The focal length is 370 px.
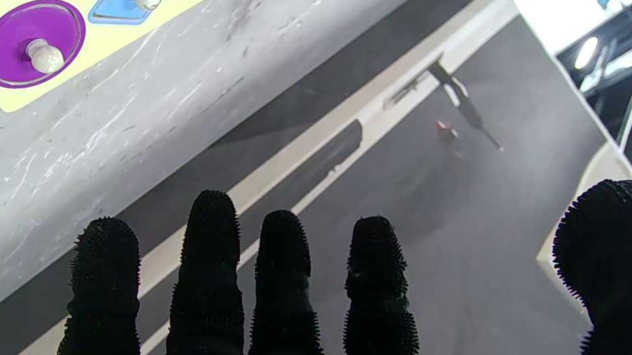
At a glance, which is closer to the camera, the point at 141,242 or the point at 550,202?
the point at 141,242

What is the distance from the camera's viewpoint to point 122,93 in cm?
25.2

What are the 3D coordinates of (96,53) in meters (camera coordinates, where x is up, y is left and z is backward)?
(0.067, 0.119, -0.193)

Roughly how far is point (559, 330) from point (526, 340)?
10.6 cm

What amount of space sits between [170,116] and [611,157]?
118.4 centimetres

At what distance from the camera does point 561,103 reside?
1.035 meters

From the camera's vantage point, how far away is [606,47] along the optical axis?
3708 millimetres

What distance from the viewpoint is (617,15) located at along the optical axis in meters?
3.583

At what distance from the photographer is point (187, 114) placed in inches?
15.28

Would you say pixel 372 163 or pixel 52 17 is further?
pixel 372 163

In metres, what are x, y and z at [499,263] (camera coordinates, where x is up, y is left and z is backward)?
(-0.176, -0.369, -0.770)

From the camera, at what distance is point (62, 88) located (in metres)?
0.198

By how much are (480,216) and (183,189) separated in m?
0.596

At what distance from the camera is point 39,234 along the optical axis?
32.0cm

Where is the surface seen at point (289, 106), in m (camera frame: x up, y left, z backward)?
(0.122, 0.048, -0.641)

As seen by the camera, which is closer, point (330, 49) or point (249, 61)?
point (249, 61)

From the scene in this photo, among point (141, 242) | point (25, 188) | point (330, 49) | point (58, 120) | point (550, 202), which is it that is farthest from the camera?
point (550, 202)

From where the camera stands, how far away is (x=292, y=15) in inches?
15.81

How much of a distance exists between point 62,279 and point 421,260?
22.42 inches

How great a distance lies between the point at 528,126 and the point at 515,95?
0.272ft

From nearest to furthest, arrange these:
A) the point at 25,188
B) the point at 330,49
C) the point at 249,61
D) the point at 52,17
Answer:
the point at 52,17 → the point at 25,188 → the point at 249,61 → the point at 330,49

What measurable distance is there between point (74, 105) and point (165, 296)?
324 mm

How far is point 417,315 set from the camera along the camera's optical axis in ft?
2.119
